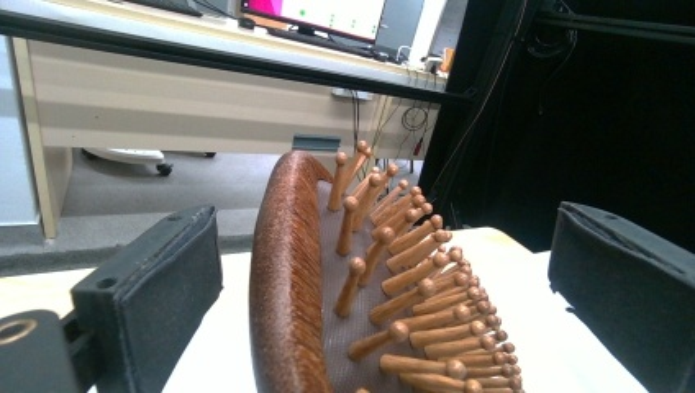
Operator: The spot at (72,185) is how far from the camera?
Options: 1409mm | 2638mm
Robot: 1409mm
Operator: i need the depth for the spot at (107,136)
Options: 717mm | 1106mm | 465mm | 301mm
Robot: 1106mm
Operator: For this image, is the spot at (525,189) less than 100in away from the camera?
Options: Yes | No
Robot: Yes
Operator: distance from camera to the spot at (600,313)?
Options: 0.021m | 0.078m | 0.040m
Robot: 0.078m
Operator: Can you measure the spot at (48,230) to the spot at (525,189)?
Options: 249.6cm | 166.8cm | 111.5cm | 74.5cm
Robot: 166.8cm
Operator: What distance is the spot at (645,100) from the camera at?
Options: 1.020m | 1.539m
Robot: 1.020m
